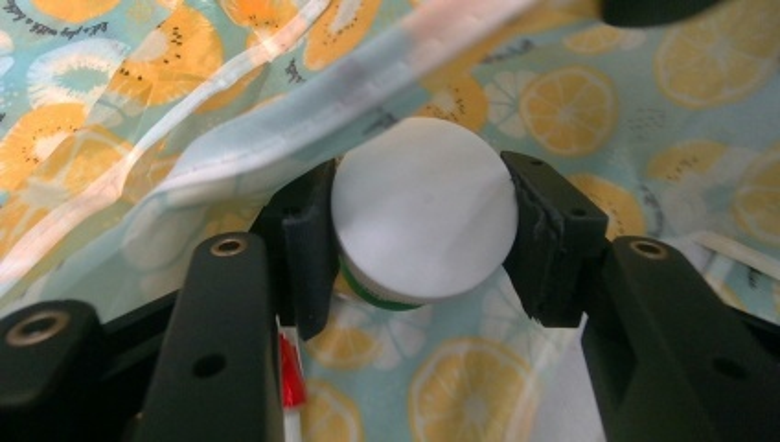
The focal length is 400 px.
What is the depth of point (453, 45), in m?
0.076
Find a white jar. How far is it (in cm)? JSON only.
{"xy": [422, 221], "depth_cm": 8.0}
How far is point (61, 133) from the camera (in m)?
0.170
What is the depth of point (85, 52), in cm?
18.5
